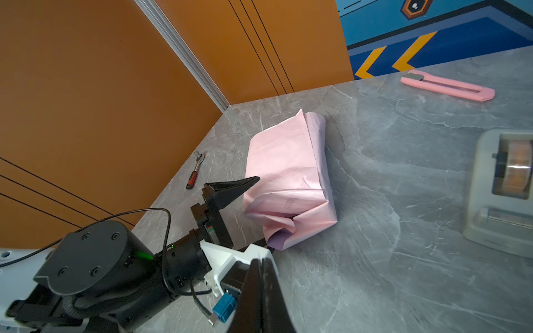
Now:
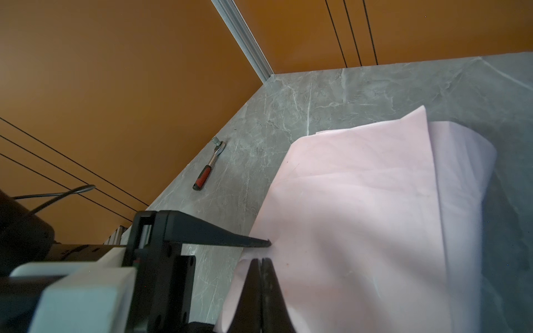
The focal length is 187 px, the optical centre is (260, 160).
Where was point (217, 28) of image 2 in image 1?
[185, 76]
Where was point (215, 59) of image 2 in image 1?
[185, 97]
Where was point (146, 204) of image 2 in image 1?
[133, 223]
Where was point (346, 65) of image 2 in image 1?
[277, 94]
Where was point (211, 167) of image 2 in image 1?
[197, 172]
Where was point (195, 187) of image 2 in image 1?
[188, 187]
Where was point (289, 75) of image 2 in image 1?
[243, 104]
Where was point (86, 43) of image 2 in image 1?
[83, 91]
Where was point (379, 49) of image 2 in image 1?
[293, 84]
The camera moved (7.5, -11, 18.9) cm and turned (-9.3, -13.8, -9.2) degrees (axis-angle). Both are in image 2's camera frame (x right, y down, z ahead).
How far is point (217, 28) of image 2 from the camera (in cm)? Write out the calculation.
Match in image 1: (185, 76)
Lens distortion: small, but non-square pixels can throw off triangulation
Depth ≈ 59.8 cm
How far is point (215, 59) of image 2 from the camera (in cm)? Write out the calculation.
Match in image 1: (185, 97)
Lens distortion: small, but non-square pixels can throw off triangulation
Depth ≈ 62.0 cm
